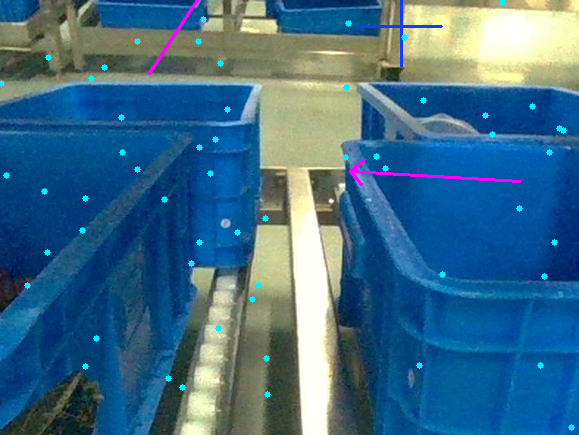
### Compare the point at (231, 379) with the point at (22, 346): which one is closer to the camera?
the point at (22, 346)

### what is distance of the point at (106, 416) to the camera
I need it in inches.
about 13.3 inches

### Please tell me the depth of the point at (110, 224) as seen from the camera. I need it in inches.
about 13.1 inches

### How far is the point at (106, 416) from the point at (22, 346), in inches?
about 5.3 inches

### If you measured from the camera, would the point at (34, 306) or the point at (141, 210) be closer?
the point at (34, 306)

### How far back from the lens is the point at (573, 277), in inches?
about 24.0 inches

